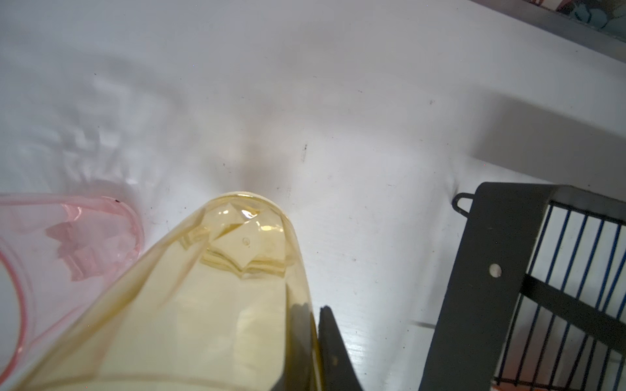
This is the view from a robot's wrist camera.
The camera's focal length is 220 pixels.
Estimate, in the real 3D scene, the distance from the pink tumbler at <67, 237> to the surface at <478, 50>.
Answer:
roughly 0.364 m
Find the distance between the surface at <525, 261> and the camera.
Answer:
roughly 0.129 m
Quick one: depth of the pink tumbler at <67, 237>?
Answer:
roughly 0.170 m
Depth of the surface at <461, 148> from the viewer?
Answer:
roughly 0.195 m
